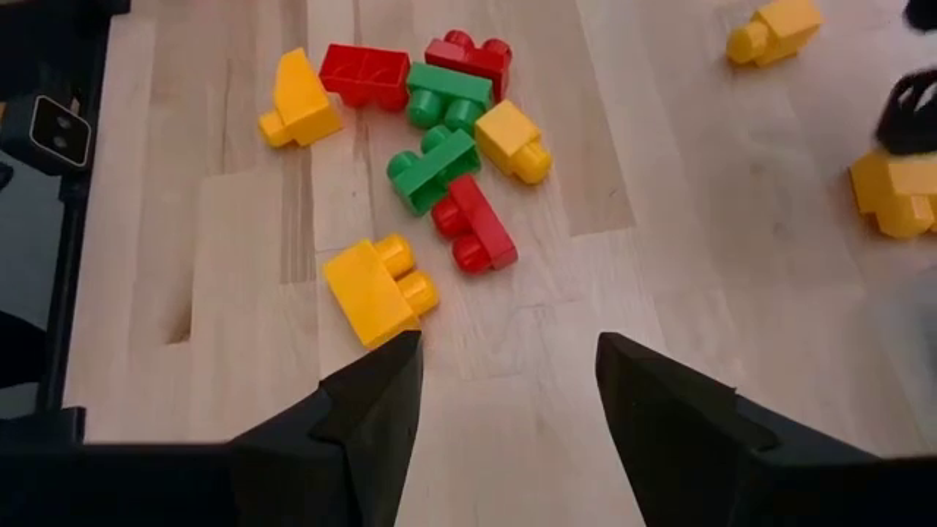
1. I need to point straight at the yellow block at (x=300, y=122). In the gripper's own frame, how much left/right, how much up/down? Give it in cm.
left: 14, up: 3
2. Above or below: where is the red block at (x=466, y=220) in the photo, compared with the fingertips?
above
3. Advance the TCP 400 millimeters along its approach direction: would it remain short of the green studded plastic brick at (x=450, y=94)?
no
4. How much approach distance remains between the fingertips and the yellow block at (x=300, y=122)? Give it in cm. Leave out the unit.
27
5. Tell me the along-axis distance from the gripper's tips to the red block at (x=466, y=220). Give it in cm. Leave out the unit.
22
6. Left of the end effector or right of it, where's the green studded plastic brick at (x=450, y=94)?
left
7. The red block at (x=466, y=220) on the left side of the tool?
yes
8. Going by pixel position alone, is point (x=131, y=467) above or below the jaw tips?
below
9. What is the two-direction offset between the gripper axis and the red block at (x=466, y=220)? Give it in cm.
left: 1, down: 3
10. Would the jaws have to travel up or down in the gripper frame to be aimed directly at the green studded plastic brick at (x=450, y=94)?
up
